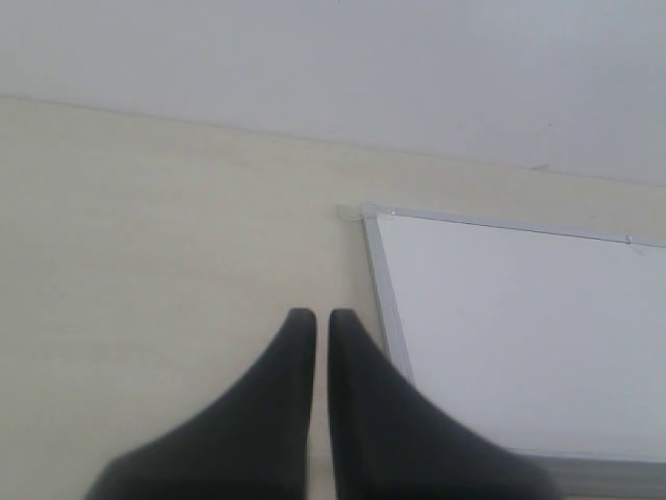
Where along the depth axis is the spot at pixel (425,120), counting from the camera? No need to be exact.
~666 millimeters
From where this photo was taken, how far away is the spot at pixel (278,348)? No need to be exact.
~96 millimeters
How far off is the spot at pixel (455,276) from whoever took this picture? No need to be exact.
~447 millimeters
Need to know how much deeper the spot at pixel (391,72) is than the spot at pixel (58,200). No need to be exact.
~168 millimeters
